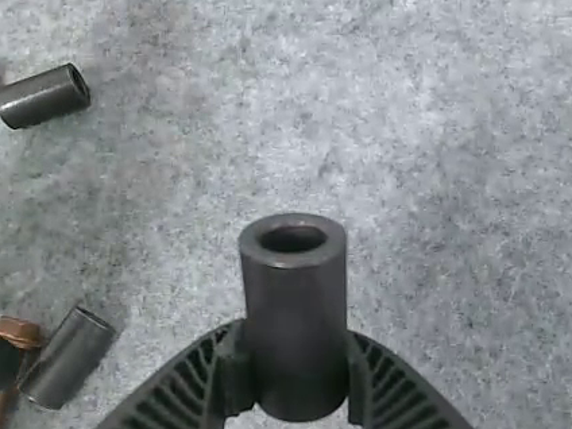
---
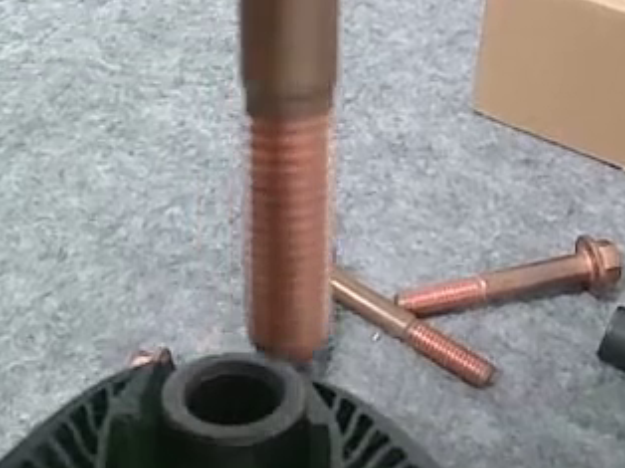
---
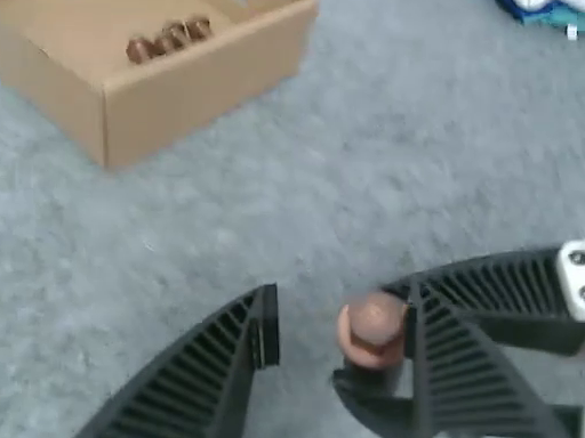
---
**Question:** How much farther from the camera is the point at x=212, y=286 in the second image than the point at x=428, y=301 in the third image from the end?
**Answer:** 9.3 centimetres.

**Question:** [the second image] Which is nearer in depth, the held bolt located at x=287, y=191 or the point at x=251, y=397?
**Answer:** The held bolt located at x=287, y=191.

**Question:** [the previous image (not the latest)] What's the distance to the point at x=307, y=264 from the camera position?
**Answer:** About 11.1 centimetres.

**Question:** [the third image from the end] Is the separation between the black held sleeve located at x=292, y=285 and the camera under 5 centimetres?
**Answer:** Nope.

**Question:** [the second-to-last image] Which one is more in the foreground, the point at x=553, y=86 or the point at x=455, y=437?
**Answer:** The point at x=455, y=437.

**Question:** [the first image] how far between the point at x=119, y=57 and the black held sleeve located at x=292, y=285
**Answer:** About 21.0 centimetres.

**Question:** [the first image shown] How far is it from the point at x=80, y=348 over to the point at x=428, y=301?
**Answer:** About 12.7 centimetres.

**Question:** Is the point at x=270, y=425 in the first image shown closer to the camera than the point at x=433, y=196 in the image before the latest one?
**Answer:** Yep.

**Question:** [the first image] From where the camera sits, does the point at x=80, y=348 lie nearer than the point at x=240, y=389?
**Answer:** Nope.

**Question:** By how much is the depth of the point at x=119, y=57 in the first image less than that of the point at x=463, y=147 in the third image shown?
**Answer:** 14.3 centimetres.

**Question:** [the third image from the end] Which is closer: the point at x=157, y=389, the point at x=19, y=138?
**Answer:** The point at x=157, y=389.

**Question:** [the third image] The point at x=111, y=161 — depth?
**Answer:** About 31.2 centimetres.

